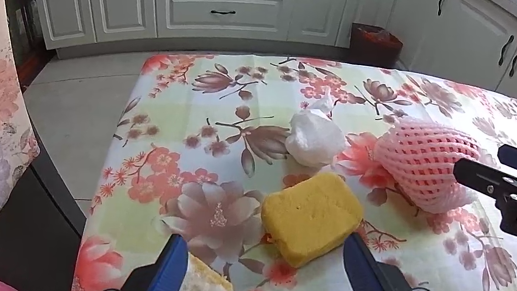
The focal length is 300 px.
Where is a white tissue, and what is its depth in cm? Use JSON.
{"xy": [316, 139], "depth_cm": 23.3}
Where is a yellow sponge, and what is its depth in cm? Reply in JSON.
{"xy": [311, 217], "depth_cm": 19.4}
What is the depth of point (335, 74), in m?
0.382
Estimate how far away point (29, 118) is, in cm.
43.8
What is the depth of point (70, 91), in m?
1.262
